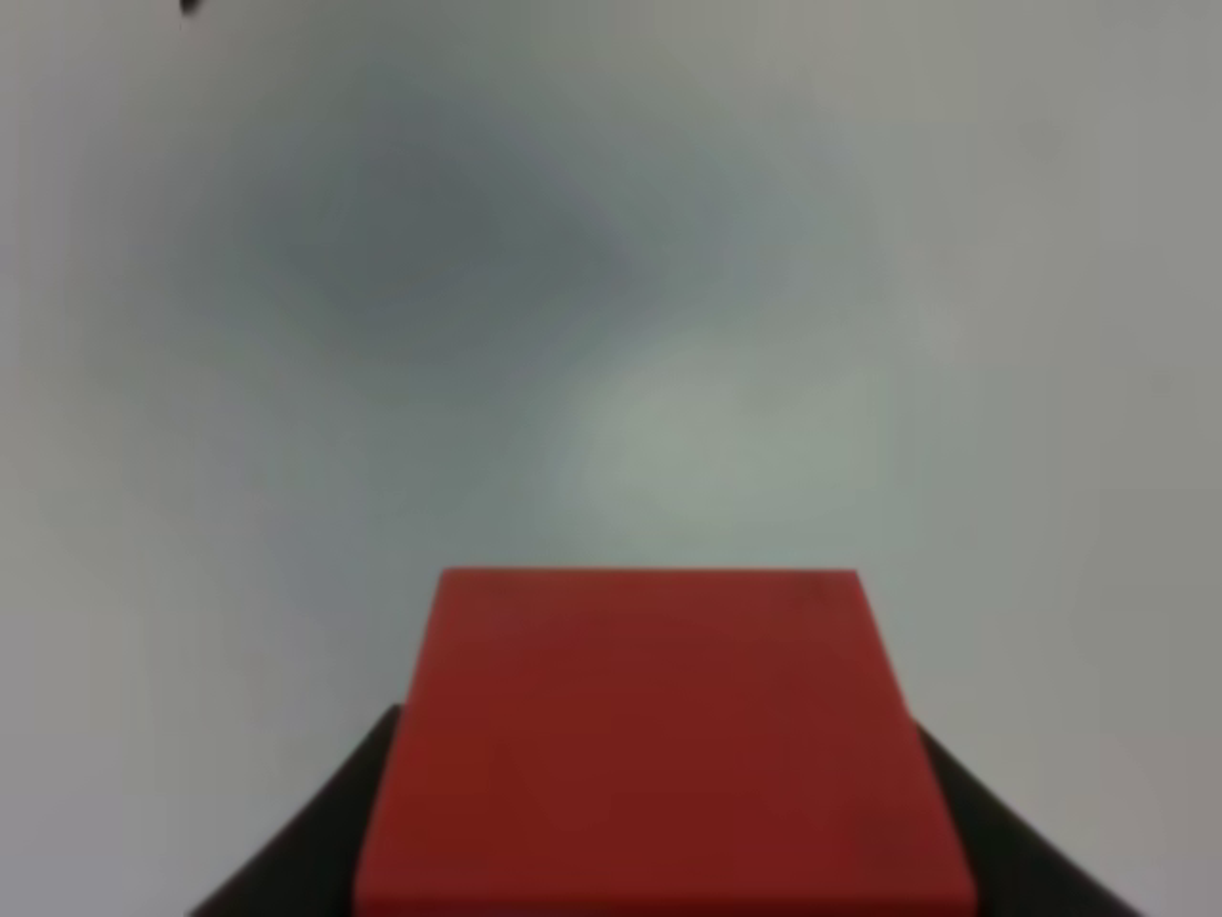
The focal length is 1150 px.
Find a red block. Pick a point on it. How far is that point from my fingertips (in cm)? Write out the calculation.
Where the fingertips would meet: at (653, 748), depth ≈ 12.4 cm
Red block: at (690, 744), depth ≈ 9.2 cm
Forward = object depth - fingertip depth = 9.2 - 12.4 = -3.2 cm
Right of the fingertips ≈ 0.2 cm
Down from the fingertips ≈ -0.8 cm
Straight-line distance = √(forward² + right² + down²) = √((-3.2)² + 0.2² + (-0.8)²) = 3.3 cm
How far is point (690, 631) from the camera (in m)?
0.107
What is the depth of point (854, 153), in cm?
25.3
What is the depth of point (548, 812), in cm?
8.5
